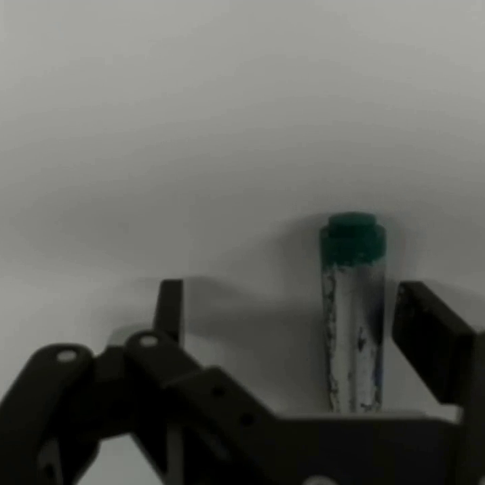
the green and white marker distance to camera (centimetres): 14.7
